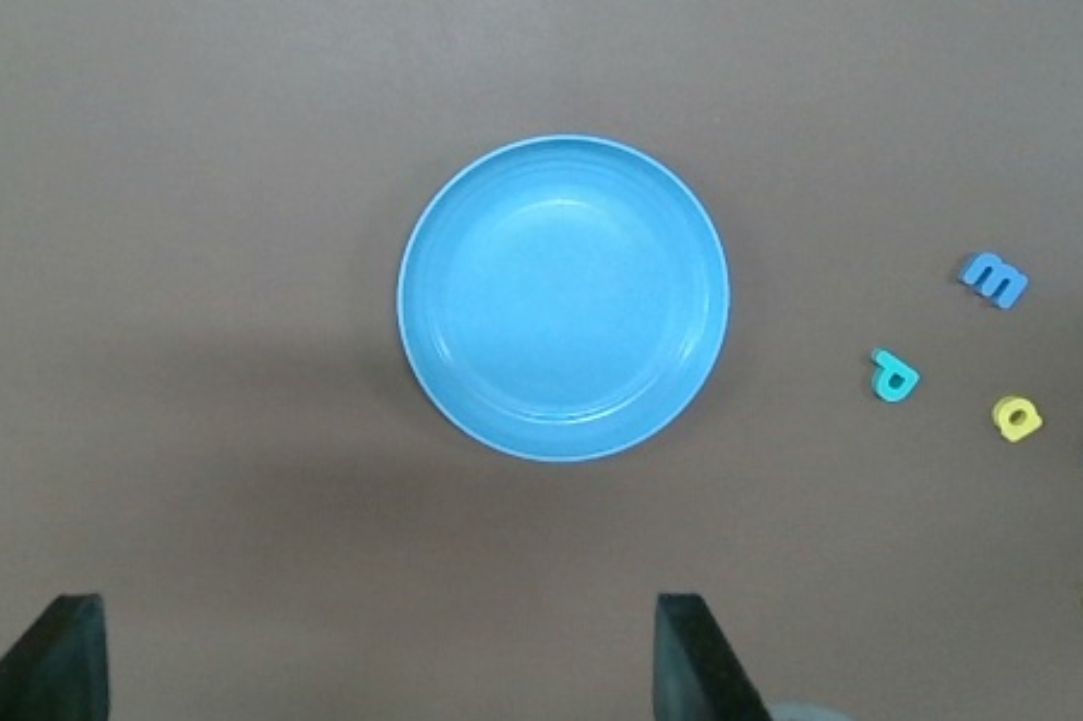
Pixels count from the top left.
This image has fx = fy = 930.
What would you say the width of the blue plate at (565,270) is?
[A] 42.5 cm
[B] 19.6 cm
B
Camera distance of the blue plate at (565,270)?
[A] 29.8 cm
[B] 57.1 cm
B
